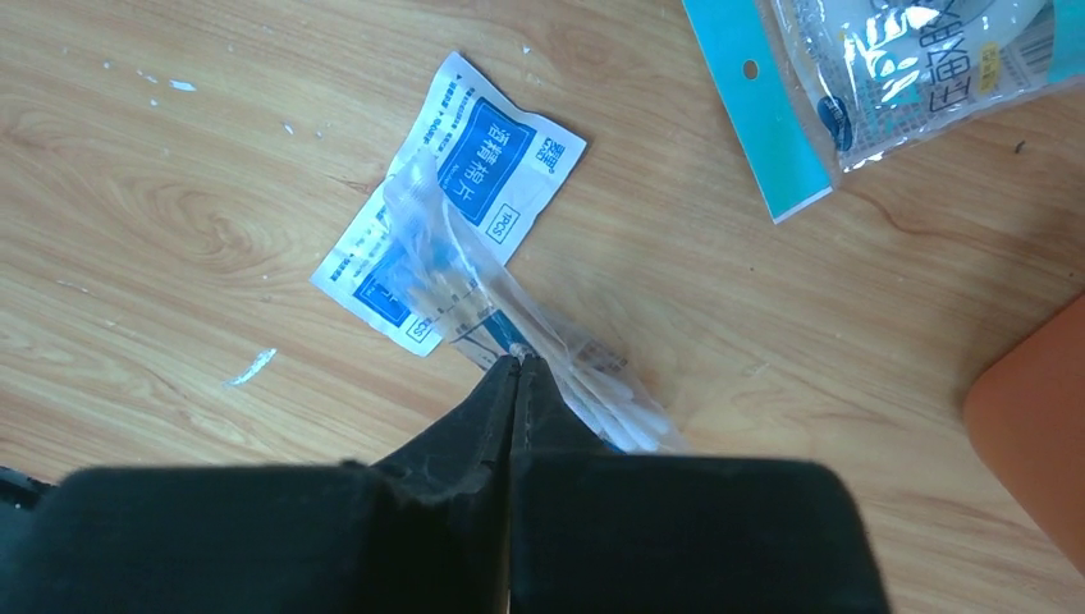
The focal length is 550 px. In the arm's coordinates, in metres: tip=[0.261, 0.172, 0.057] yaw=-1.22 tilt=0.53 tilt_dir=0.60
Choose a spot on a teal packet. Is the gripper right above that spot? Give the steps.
Teal packet: pixel (848, 77)
Spot straight below the gripper: (532, 326)
Error right in the image: about 0.083 m
Error up in the image: about 0.074 m
Image right, in the arm's axes = (cos(yaw), sin(yaw)) = (cos(-1.22), sin(-1.22)) = (0.344, -0.939)
Image up, in the arm's axes = (-sin(yaw), cos(yaw)) = (0.939, 0.344)
Move = error right * image right + error up * image up = 0.083 * (0.344, -0.939) + 0.074 * (0.939, 0.344) = (0.098, -0.052) m
Target = tip + move = (0.261, 0.172) + (0.098, -0.052) = (0.359, 0.120) m
Length of the move = sqrt(0.098^2 + (-0.052)^2) = 0.111 m
Lined up (within 0.02 m)? 0.111 >= 0.02, so no
